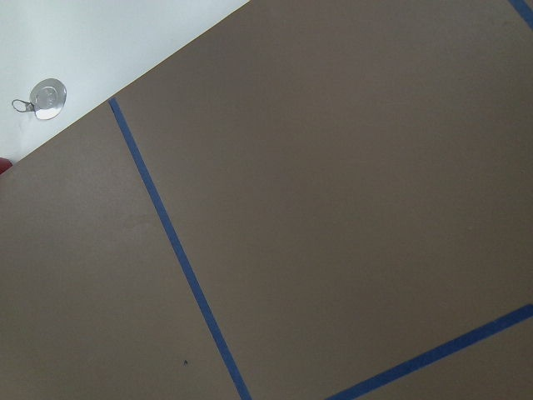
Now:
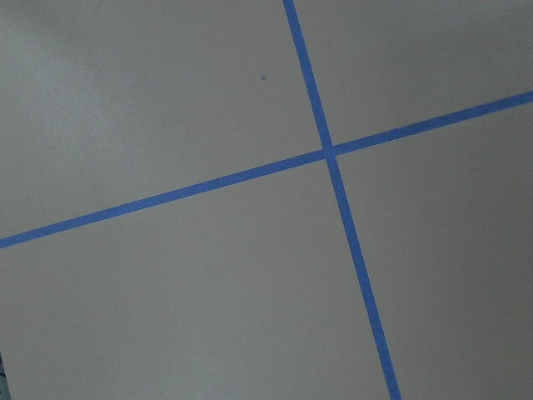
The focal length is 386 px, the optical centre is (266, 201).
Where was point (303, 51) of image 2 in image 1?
[218, 327]
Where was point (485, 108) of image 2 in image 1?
[407, 363]
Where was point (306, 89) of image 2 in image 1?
[228, 365]
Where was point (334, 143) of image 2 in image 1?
out of view
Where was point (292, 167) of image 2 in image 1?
out of view
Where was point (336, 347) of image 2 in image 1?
out of view
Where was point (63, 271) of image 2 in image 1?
out of view
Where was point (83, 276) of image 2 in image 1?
out of view
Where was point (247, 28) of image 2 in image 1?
[164, 311]
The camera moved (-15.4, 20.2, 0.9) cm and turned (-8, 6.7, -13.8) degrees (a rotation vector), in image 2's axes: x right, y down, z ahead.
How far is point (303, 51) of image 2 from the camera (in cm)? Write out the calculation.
Match in image 1: (218, 327)
Lens distortion: small
Without the rotation = (218, 327) rotated by (8, -6.7, 13.8) degrees = (152, 252)
Shift in y = 252 - 51 = 201 px
Pixels from centre = 252 - 201 = 51 px
Depth = (focal length · move down - pixels from centre · move ahead) / shift = (386 · 20.2 - 51 · 0.9) / 201 = (7797.2 - 45.9) / 201 = 7751.3 / 201 = 38.6 cm
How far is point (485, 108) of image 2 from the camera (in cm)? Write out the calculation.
Match in image 1: (407, 363)
Lens distortion: small
Without the rotation = (407, 363) rotated by (8, -6.7, 13.8) degrees = (320, 321)
Shift in y = 321 - 108 = 213 px
Pixels from centre = 321 - 201 = 120 px
Depth = (focal length · move down - pixels from centre · move ahead) / shift = (386 · 20.2 - 120 · 0.9) / 213 = (7797.2 - 108) / 213 = 7689.2 / 213 = 36.1 cm
